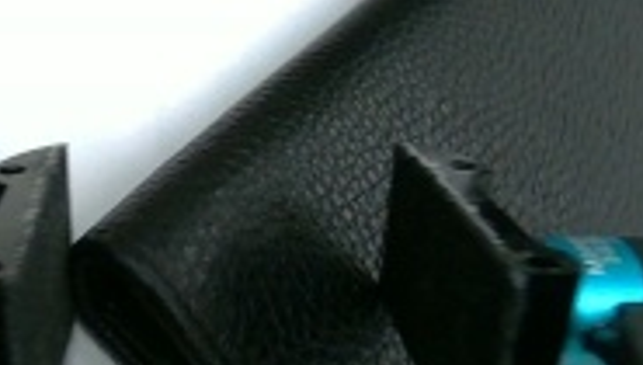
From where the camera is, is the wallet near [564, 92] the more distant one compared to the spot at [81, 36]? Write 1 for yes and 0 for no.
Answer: 1
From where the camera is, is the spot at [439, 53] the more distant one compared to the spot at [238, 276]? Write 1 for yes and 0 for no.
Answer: 1
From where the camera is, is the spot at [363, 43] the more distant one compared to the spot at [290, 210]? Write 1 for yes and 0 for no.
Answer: 1
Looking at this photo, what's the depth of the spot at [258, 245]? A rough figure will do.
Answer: Around 10 centimeters
